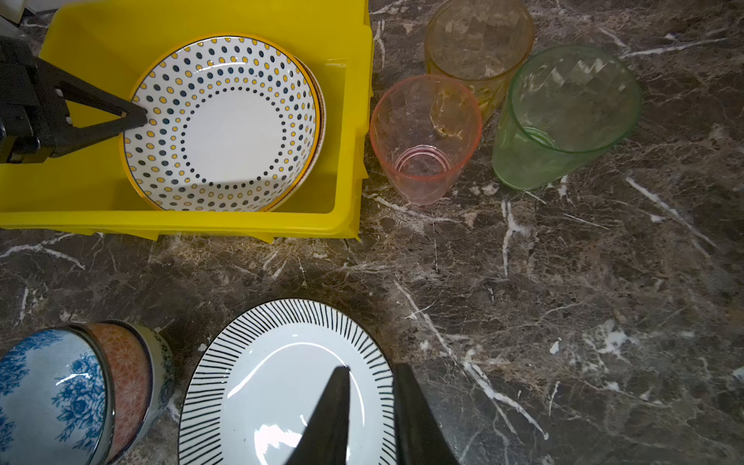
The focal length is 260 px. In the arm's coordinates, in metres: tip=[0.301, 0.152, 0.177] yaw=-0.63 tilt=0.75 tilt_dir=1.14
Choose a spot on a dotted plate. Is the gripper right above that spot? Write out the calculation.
Dotted plate: at (226, 147)
Spot straight below the gripper: (401, 332)
Offset right in the image ≈ -0.193 m
Offset up in the image ≈ 0.191 m
Image right, in the arm's axes = (cos(yaw), sin(yaw)) = (cos(-0.63), sin(-0.63)) = (0.808, -0.589)
Image up, in the arm's axes = (-sin(yaw), cos(yaw)) = (0.589, 0.808)
Move = offset right × image right + offset up × image up = -0.193 × (0.808, -0.589) + 0.191 × (0.589, 0.808) = (-0.043, 0.268) m
New position = tip + move = (0.301, 0.152) + (-0.043, 0.268) = (0.258, 0.420) m
Length of the move = √((-0.043)² + 0.268²) = 0.271 m
Lined up (within 0.02 m)? 0.271 ≥ 0.02, so no
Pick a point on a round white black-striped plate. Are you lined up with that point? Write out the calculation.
Round white black-striped plate: at (267, 365)
Spot straight below the gripper: (401, 332)
Offset right in the image ≈ -0.126 m
Offset up in the image ≈ -0.026 m
Image right, in the arm's axes = (cos(yaw), sin(yaw)) = (cos(-0.63), sin(-0.63)) = (0.808, -0.589)
Image up, in the arm's axes = (-sin(yaw), cos(yaw)) = (0.589, 0.808)
Move = offset right × image right + offset up × image up = -0.126 × (0.808, -0.589) + (-0.026) × (0.589, 0.808) = (-0.117, 0.053) m
New position = tip + move = (0.301, 0.152) + (-0.117, 0.053) = (0.184, 0.205) m
Length of the move = √((-0.117)² + 0.053²) = 0.128 m
Lined up (within 0.02 m)? 0.128 ≥ 0.02, so no
